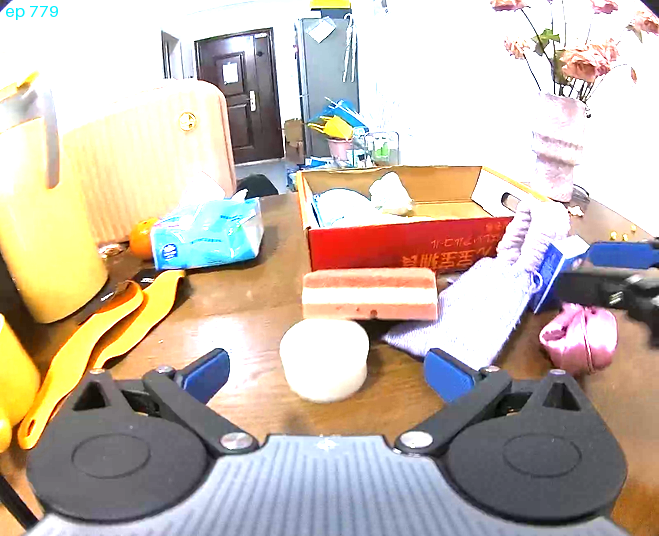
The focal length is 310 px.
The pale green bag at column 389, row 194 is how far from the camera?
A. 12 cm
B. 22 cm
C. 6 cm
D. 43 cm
D
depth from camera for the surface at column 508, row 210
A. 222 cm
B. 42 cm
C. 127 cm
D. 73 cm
B
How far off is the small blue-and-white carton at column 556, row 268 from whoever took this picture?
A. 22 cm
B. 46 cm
A
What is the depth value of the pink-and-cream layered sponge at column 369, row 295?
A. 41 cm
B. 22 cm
B
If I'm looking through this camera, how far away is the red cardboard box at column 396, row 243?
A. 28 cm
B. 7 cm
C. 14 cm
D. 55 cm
A
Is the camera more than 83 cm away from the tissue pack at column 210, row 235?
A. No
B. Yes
A
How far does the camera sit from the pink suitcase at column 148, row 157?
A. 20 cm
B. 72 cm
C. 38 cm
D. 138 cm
C
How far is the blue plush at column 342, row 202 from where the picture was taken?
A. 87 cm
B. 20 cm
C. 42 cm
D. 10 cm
C
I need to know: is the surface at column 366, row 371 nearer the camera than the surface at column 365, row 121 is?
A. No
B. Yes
B
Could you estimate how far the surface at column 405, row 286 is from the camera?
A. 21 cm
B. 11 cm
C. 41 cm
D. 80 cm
A
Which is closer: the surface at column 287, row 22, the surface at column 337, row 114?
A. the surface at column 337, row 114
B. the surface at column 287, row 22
A
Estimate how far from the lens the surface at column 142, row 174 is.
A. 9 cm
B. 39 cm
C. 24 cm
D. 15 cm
B
